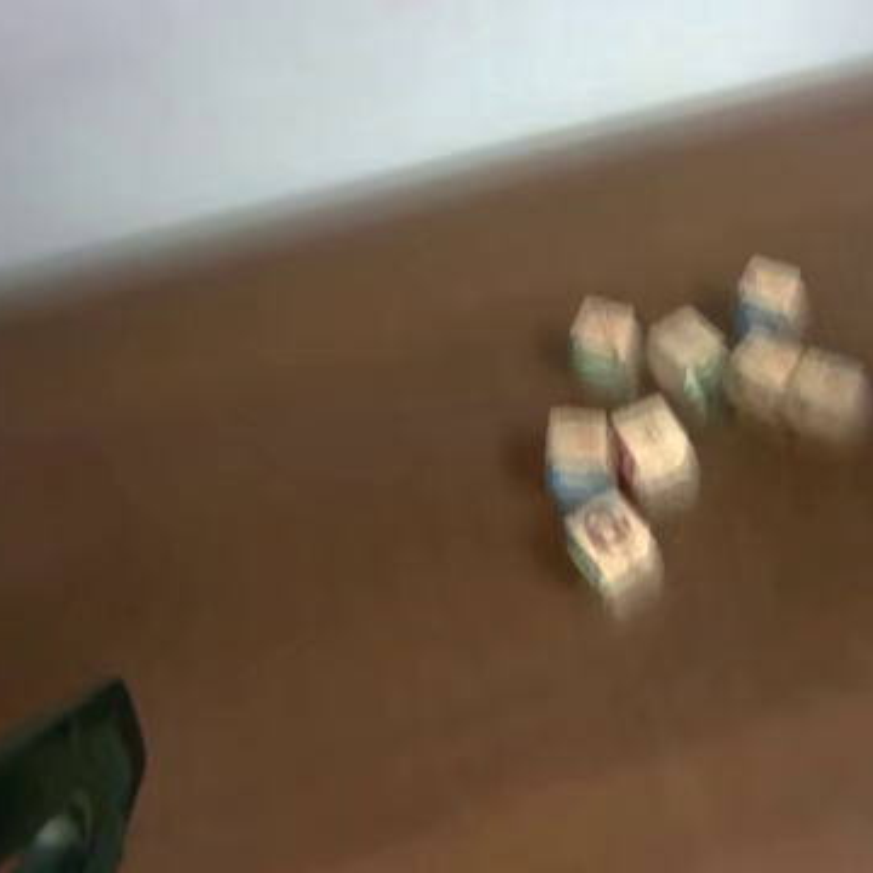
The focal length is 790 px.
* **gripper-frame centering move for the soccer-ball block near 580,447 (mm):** right 26 / down 109
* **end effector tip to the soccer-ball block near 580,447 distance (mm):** 309
